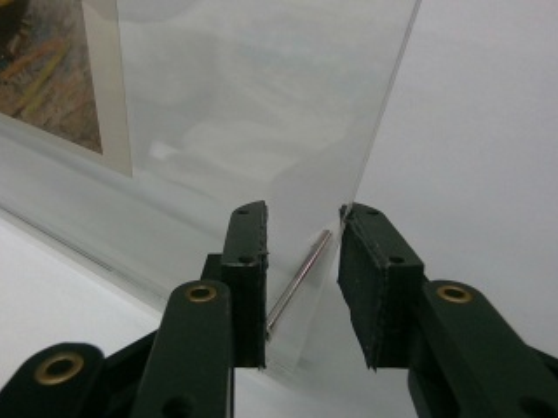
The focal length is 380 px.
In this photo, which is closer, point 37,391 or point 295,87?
point 37,391

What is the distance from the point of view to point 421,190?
201 mm

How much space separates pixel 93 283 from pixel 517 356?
0.165m

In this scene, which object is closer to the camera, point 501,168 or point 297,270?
point 297,270

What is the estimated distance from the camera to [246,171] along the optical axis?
8.46 inches

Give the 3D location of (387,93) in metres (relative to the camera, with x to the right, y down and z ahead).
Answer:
(0.071, -0.076, 0.250)

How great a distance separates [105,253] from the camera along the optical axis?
192 mm

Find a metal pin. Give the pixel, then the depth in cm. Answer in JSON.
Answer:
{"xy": [299, 284], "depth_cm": 16.8}

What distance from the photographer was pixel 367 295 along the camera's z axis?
8.4 centimetres

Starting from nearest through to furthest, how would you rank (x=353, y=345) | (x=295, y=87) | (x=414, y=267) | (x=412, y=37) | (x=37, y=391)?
(x=37, y=391)
(x=414, y=267)
(x=353, y=345)
(x=295, y=87)
(x=412, y=37)

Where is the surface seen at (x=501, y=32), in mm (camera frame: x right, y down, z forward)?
(172, -137, 294)

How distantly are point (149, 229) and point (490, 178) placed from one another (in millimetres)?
184

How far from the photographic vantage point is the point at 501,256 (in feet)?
0.583

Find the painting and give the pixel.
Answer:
(9,65)

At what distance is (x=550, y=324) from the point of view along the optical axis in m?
0.158

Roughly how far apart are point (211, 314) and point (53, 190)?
188 millimetres

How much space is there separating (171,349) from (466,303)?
53 millimetres

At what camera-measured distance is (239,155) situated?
22.1 cm

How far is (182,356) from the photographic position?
0.188 feet
